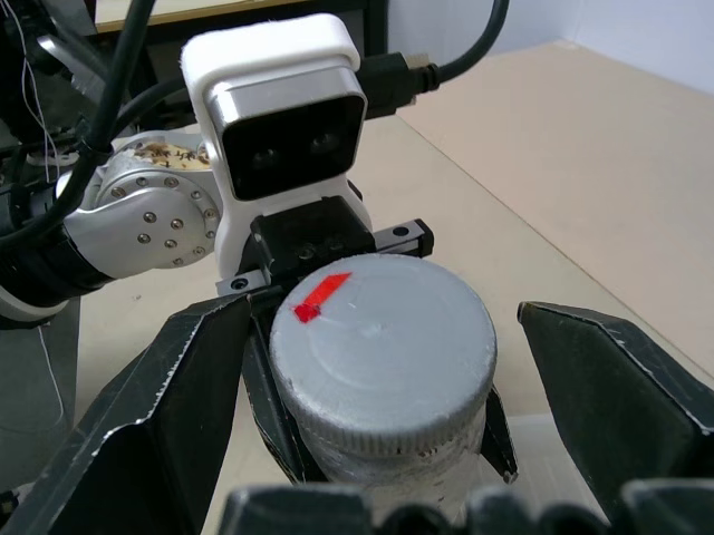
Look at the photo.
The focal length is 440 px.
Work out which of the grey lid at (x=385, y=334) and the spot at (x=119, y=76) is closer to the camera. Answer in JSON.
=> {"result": "grey lid at (x=385, y=334)"}
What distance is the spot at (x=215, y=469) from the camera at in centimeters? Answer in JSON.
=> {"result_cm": 7.5}
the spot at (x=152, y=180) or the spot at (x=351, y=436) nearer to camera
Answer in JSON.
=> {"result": "spot at (x=351, y=436)"}
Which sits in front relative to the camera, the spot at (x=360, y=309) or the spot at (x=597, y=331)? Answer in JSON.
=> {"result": "spot at (x=597, y=331)"}
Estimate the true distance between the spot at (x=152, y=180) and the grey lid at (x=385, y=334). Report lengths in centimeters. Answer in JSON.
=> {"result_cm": 14.1}
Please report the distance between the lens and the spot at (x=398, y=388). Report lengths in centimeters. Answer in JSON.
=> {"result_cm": 8.3}
